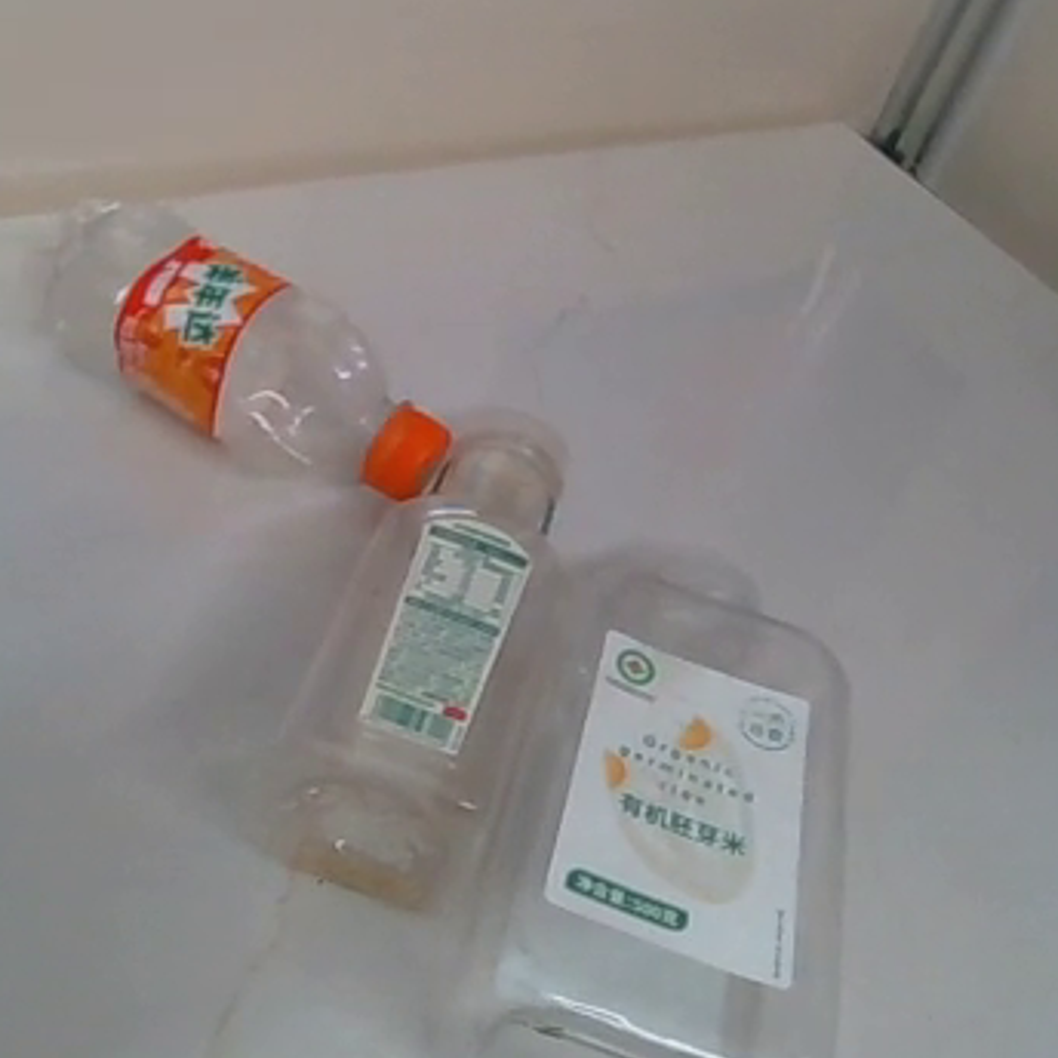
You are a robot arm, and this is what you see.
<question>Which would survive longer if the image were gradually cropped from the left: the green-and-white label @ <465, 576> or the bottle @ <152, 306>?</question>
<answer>the green-and-white label</answer>
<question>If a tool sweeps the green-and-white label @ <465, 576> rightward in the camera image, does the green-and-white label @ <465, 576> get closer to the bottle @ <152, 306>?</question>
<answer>no</answer>
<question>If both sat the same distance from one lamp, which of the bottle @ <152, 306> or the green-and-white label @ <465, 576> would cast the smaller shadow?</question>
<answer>the green-and-white label</answer>
